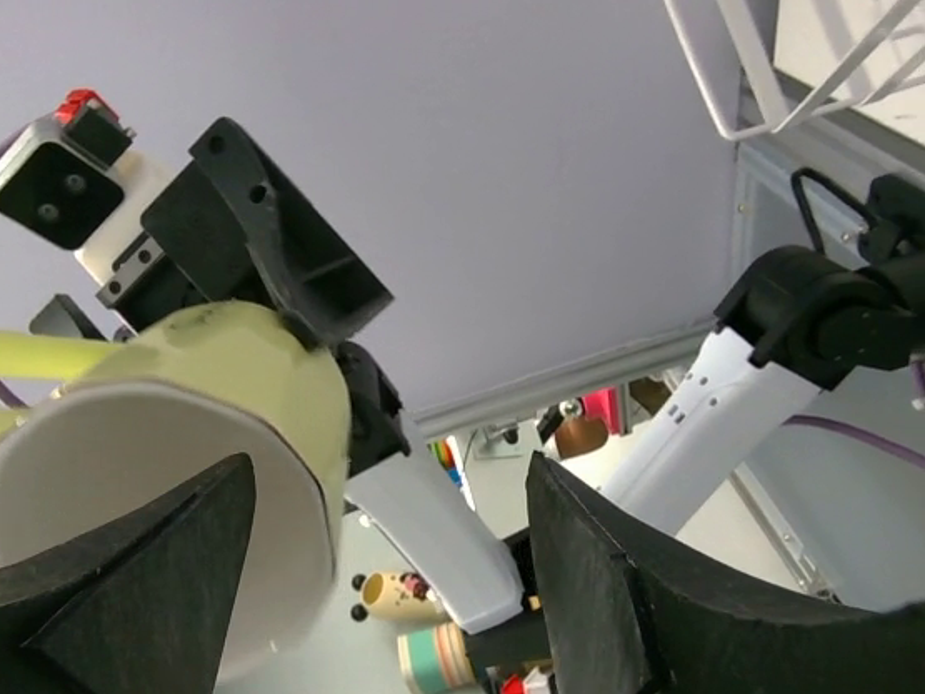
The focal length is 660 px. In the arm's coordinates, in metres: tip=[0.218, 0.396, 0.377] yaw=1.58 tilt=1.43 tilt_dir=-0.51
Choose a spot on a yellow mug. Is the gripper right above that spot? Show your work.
Yellow mug: pixel (215, 382)
Spot straight below the gripper: (387, 468)
Offset right in the image ≈ -0.029 m
Offset up in the image ≈ -0.004 m
Image right, in the arm's axes = (cos(yaw), sin(yaw)) = (cos(1.58), sin(1.58)) = (-0.009, 1.000)
Image up, in the arm's axes = (-sin(yaw), cos(yaw)) = (-1.000, -0.009)
Move = offset right · image right + offset up · image up = -0.029 · (-0.009, 1.000) + (-0.004) · (-1.000, -0.009) = (0.004, -0.029) m
Target = tip + move = (0.218, 0.396) + (0.004, -0.029) = (0.222, 0.367) m
Distance to move = √(0.004² + (-0.029)²) = 0.029 m
Lined up (within 0.02 m)? 0.029 ≥ 0.02, so no
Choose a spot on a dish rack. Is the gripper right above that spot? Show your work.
Dish rack: pixel (749, 40)
Spot straight below the gripper: (387, 468)
Offset right in the image ≈ -0.072 m (measured parallel to the ground, though from here the point appears right of the landing spot)
Offset up in the image ≈ -0.321 m (measured parallel to the ground, though from here the point appears above the landing spot)
Image right, in the arm's axes = (cos(yaw), sin(yaw)) = (cos(1.58), sin(1.58)) = (-0.009, 1.000)
Image up, in the arm's axes = (-sin(yaw), cos(yaw)) = (-1.000, -0.009)
Move = offset right · image right + offset up · image up = -0.072 · (-0.009, 1.000) + (-0.321) · (-1.000, -0.009) = (0.322, -0.069) m
Target = tip + move = (0.218, 0.396) + (0.322, -0.069) = (0.540, 0.327) m
Distance to move = √(0.322² + (-0.069)²) = 0.329 m
Lined up (within 0.02 m)? 0.329 ≥ 0.02, so no
